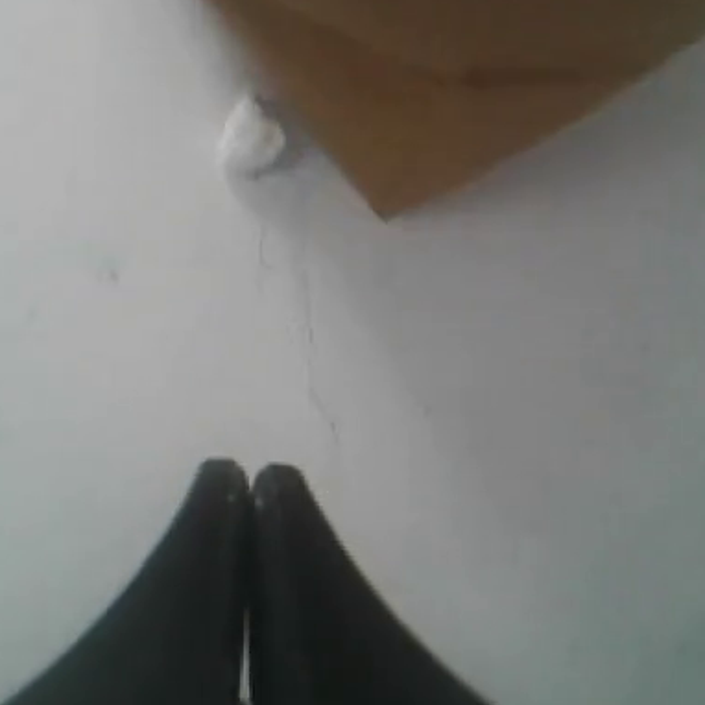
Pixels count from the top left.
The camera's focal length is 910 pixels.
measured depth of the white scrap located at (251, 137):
11.4in
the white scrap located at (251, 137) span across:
0.8in
